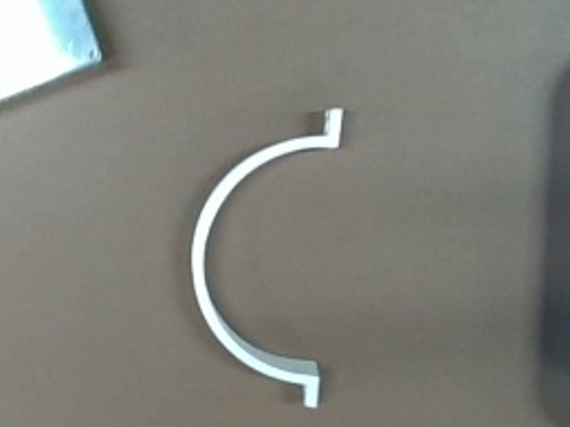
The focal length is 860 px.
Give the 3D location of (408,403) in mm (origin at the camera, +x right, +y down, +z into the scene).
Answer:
(86, 135, 613)

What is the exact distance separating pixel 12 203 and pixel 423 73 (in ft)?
0.947

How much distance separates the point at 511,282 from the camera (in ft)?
2.006

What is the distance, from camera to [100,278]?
22.70 inches

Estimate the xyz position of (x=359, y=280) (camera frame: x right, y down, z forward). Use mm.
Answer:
(50, 47, 598)

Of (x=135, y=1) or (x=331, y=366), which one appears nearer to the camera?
(x=135, y=1)

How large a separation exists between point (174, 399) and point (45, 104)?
0.223m

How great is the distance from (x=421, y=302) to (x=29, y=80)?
0.993 feet

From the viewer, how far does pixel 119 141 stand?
568mm

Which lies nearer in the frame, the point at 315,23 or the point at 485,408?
the point at 315,23

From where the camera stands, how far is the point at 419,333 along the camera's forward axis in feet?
1.994

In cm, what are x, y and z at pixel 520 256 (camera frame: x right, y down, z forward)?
(16.0, 3.1, 61.0)

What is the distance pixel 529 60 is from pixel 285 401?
0.282 metres

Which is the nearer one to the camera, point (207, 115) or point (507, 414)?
point (207, 115)

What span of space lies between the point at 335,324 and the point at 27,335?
0.705 feet

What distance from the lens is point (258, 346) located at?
595mm

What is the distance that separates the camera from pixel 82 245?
1.879ft

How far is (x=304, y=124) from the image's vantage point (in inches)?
22.91

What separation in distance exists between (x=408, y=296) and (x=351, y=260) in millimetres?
47

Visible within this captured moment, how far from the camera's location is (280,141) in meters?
0.582

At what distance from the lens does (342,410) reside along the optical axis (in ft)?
1.994
